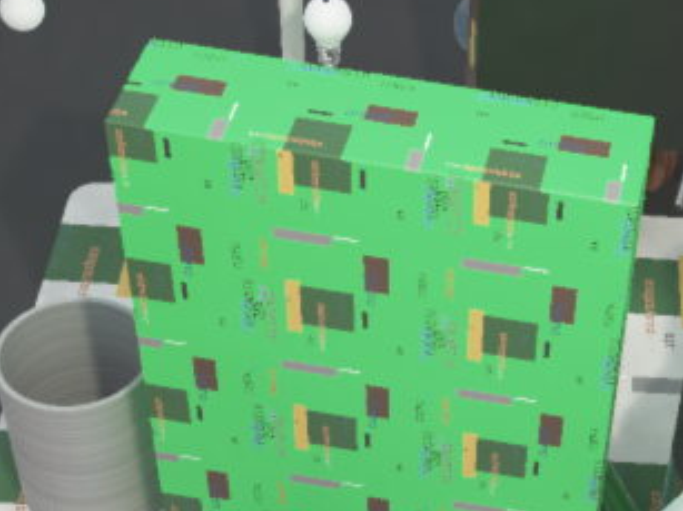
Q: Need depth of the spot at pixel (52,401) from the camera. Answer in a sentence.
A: The range from the camera to the spot at pixel (52,401) is 920 mm.
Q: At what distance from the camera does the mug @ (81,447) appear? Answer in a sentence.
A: The mug @ (81,447) is at a depth of 847 mm.
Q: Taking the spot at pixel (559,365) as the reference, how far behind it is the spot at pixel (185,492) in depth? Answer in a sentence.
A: The spot at pixel (185,492) is more remote from the camera than the spot at pixel (559,365) by 119 mm.
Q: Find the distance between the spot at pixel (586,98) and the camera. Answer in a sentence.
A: The z-distance from the camera to the spot at pixel (586,98) is 897 mm.
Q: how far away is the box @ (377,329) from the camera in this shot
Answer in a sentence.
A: The box @ (377,329) has a depth from the camera of 722 mm.
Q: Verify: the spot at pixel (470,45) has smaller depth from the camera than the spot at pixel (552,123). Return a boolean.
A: False
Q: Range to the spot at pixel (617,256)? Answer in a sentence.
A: Measured from the camera, the spot at pixel (617,256) is 661 mm away.
